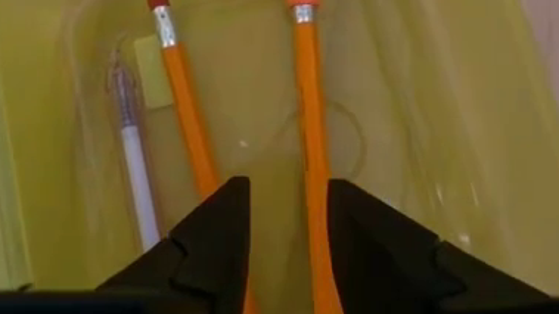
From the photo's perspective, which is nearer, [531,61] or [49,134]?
[49,134]

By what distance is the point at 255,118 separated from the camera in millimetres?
157

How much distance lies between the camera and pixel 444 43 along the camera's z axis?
6.43 inches

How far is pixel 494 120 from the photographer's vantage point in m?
0.161

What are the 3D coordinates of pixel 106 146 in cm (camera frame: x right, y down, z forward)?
(-5.7, -0.3, 15.4)

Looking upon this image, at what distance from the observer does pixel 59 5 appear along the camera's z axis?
0.153 m

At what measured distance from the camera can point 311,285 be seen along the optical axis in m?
0.153

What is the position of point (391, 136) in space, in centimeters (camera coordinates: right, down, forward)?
(3.6, -0.7, 15.9)

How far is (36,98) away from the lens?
134mm

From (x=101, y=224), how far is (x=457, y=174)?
11.5 centimetres

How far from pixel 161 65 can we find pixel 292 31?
0.150 feet

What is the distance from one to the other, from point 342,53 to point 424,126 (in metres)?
0.036

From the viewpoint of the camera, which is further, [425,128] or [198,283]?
[425,128]

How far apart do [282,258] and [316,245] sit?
0.012 metres

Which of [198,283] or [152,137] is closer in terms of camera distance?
[198,283]

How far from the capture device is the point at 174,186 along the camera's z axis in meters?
0.151

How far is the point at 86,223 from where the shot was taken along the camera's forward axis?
0.147 m

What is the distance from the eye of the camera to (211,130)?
15.6 cm

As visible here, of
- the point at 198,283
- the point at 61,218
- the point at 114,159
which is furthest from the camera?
the point at 114,159

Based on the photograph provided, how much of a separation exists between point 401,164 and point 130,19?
0.339 feet

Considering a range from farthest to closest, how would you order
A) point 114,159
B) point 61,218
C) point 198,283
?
point 114,159 > point 61,218 > point 198,283

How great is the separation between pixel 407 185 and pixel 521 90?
50mm

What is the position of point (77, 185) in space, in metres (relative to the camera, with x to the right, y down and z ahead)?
(-0.064, 0.009, 0.148)
